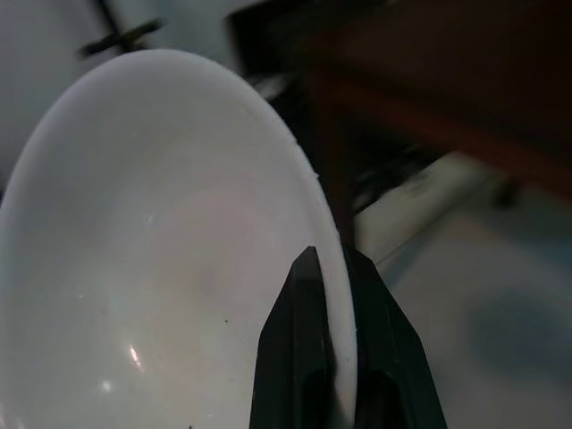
The distance from the camera to the spot at pixel (x=12, y=229) minus the distance to the spot at pixel (x=271, y=199) comes out to 0.02 m.
Of the spot at pixel (x=272, y=322) and the spot at pixel (x=119, y=334), the one farther from the camera is the spot at pixel (x=119, y=334).
Measured in 3D, the distance from the spot at pixel (x=272, y=322) to the spot at pixel (x=271, y=199) is 0.04 m.
Comparing the spot at pixel (x=94, y=279) with the spot at pixel (x=374, y=289), the object at greater depth is the spot at pixel (x=94, y=279).
